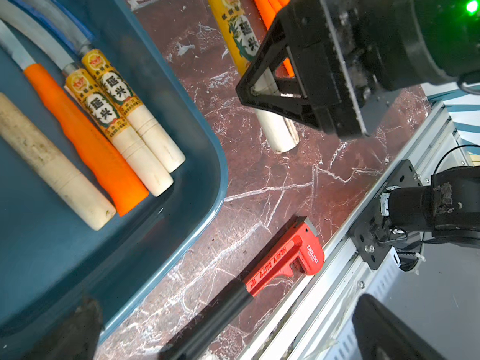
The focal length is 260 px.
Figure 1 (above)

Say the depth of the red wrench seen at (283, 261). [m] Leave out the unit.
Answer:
0.316
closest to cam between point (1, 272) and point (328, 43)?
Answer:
point (328, 43)
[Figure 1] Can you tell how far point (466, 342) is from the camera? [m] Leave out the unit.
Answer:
0.506
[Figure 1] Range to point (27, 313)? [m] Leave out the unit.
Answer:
0.202
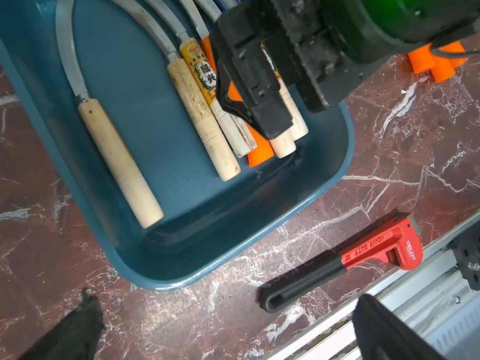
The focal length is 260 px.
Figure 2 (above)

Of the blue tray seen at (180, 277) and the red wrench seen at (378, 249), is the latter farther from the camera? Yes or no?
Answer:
Yes.
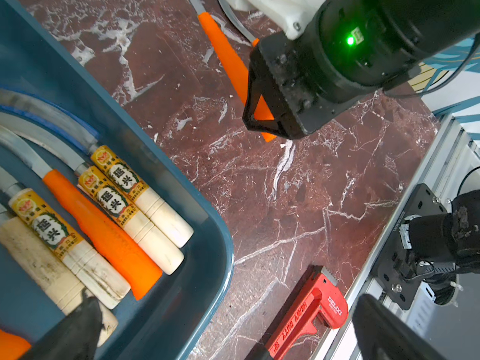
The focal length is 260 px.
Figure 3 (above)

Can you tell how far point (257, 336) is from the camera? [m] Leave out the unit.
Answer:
0.304
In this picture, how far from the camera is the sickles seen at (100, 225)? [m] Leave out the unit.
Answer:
0.245
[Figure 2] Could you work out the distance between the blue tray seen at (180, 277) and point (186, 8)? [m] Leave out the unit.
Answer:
0.256
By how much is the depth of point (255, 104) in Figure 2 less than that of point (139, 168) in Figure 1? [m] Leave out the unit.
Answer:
0.095
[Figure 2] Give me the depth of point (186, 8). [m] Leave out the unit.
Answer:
0.268
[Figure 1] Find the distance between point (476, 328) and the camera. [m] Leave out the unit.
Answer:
0.527
